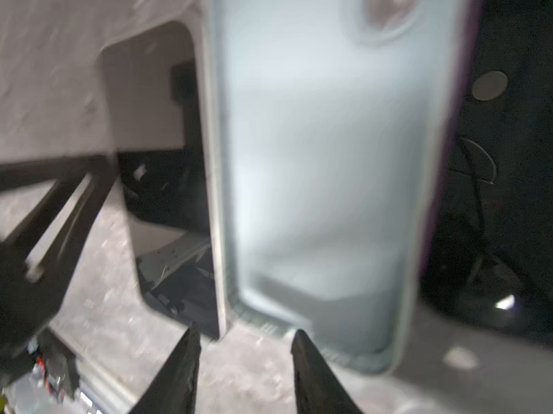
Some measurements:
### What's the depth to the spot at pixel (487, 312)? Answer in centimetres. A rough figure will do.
8 cm.

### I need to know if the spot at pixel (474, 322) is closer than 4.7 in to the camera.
Yes.

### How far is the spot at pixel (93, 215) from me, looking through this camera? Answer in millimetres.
114 mm.

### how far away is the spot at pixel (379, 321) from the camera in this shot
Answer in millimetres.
95 mm.

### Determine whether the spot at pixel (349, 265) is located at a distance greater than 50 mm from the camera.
Yes.

